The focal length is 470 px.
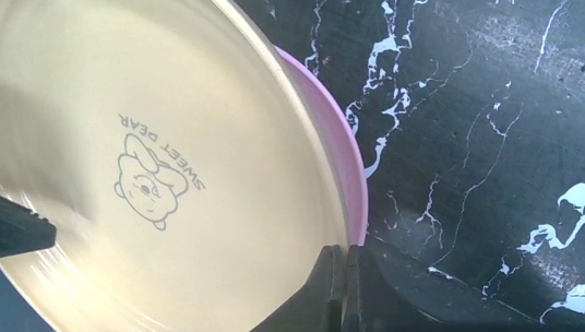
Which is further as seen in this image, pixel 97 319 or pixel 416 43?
pixel 416 43

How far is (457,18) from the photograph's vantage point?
26.3cm

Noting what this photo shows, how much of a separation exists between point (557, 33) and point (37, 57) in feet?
0.820

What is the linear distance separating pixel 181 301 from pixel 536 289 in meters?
0.201

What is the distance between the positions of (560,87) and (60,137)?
25.3 cm

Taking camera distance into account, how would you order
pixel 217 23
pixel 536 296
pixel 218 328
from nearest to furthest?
pixel 217 23 → pixel 218 328 → pixel 536 296

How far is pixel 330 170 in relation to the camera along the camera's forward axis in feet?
0.458

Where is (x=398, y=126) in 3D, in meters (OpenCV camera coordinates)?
(0.064, -0.024, 0.280)

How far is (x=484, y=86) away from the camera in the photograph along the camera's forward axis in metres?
0.262

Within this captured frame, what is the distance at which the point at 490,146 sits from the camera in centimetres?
26.4

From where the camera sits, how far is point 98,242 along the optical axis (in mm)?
242

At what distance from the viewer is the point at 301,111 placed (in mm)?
138

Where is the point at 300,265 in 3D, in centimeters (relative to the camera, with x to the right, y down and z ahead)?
(0.4, 3.8, 17.7)

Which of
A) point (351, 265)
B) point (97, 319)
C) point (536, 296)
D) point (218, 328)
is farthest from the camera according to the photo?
point (536, 296)

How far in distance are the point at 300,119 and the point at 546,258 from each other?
0.200 m

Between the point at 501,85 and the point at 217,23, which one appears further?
the point at 501,85

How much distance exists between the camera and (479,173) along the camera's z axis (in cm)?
26.7

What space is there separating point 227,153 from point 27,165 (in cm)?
11.6

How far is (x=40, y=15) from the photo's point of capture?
190mm

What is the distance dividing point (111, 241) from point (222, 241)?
0.229 feet

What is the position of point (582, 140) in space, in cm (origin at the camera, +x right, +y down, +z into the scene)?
(16.2, -1.5, 24.7)

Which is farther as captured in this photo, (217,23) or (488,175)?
(488,175)

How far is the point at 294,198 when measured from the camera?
0.165 metres
